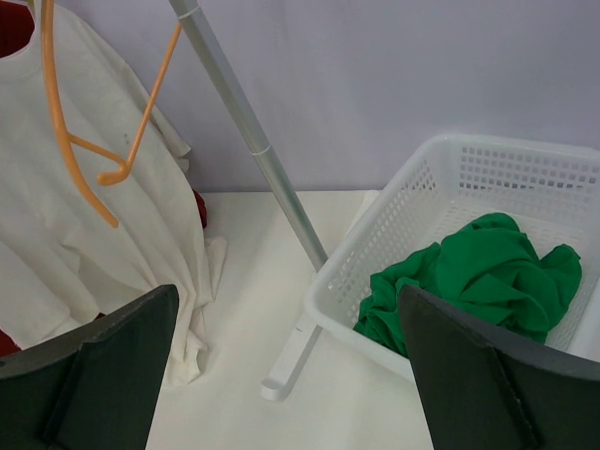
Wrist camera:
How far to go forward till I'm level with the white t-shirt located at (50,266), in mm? 189
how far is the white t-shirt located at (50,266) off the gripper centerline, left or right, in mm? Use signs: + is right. -278
